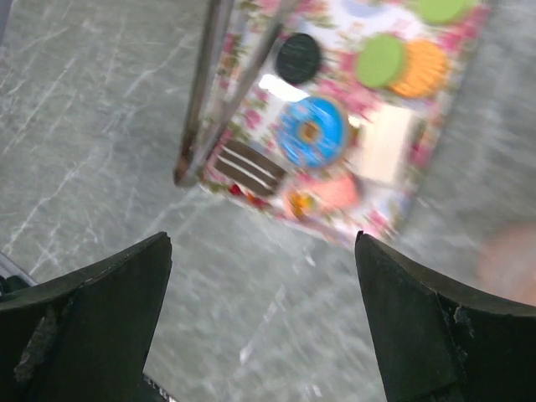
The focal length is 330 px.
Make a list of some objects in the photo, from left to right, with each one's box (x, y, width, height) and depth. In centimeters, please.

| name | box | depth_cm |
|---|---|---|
| metal tongs | [173, 0, 127, 186] | 35.9 |
| floral tray | [201, 0, 289, 245] | 30.5 |
| brown striped toy cookie | [214, 140, 72, 57] | 32.3 |
| black round cookie | [276, 33, 46, 52] | 30.7 |
| blue toy donut | [277, 96, 71, 72] | 29.2 |
| green round toy slice | [355, 34, 51, 54] | 28.1 |
| beige rectangular toy wafer | [356, 104, 62, 83] | 27.6 |
| orange toy cracker | [390, 39, 58, 59] | 27.6 |

